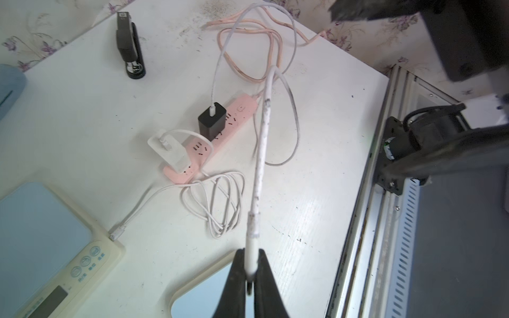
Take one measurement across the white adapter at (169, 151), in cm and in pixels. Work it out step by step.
Actual span ≈ 3.2 cm
Endpoints: (163, 158), (179, 142)
Span in the image = √((179 - 163)² + (158 - 142)²) = 23 px
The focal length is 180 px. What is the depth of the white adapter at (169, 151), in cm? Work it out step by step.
Distance = focal length · actual span / span in the image = 180 · 3.2 / 23 = 25.0 cm
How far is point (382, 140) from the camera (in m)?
0.458
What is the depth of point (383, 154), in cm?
44.0
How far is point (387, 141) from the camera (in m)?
0.447
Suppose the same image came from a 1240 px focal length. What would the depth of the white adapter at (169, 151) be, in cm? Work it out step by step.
Distance = focal length · actual span / span in the image = 1240 · 3.2 / 23 = 172.5 cm
